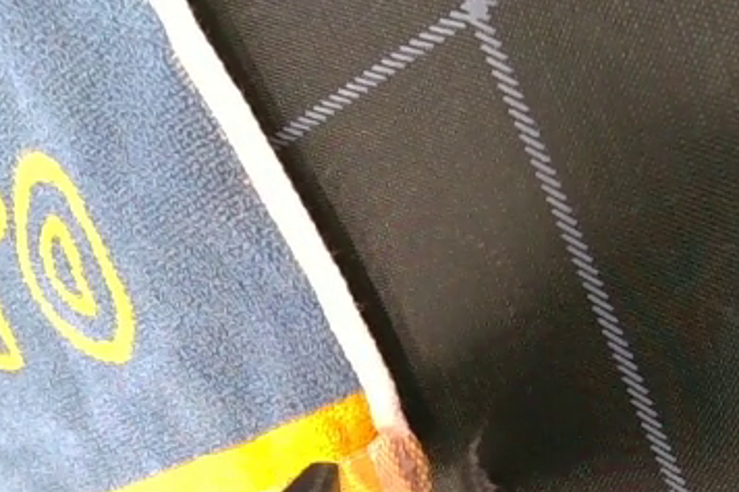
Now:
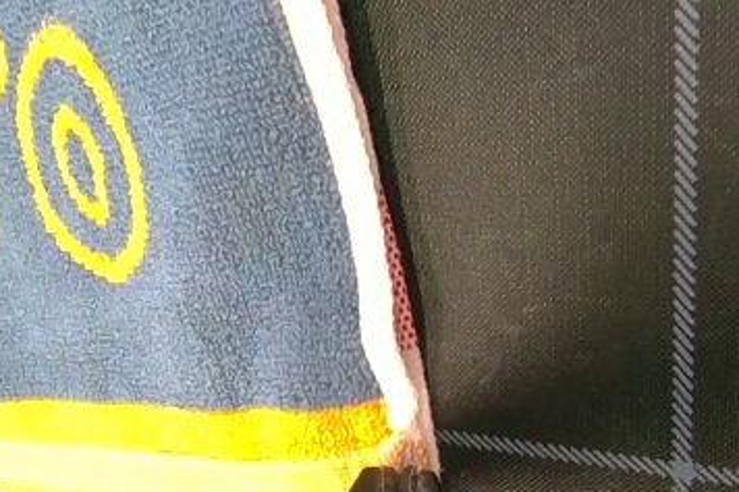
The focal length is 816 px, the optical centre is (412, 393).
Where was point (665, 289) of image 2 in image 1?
[658, 483]
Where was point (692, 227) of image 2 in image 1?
[659, 428]
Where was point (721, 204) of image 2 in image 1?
[675, 405]
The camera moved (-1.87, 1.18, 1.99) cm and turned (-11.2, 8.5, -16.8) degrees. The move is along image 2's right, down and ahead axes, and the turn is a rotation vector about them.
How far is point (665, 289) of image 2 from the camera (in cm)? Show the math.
Match in image 1: (658, 483)
Lens distortion: small
With the camera's turn undone = (658, 483) rotated by (11.2, -8.5, 16.8) degrees = (518, 372)
Parallax in x = 518 − 665 = -147 px
Pixels from centre = 518 − 412 = 106 px
Depth = (focal length × move right − pixels from centre × move ahead) ÷ parallax = (816 × (-1.87) − 106 × 1.99) ÷ (-147) = (-1525.92 − 210.94) ÷ (-147) = -1736.86 ÷ (-147) = 11.8 cm
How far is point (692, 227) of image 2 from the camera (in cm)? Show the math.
Match in image 1: (659, 428)
Lens distortion: small
With the camera's turn undone = (659, 428) rotated by (11.2, -8.5, 16.8) degrees = (537, 322)
Parallax in x = 537 − 692 = -155 px
Pixels from centre = 537 − 412 = 125 px
Depth = (focal length × move right − pixels from centre × move ahead) ÷ parallax = (816 × (-1.87) − 125 × 1.99) ÷ (-155) = (-1525.92 − 248.75) ÷ (-155) = -1774.67 ÷ (-155) = 11.4 cm
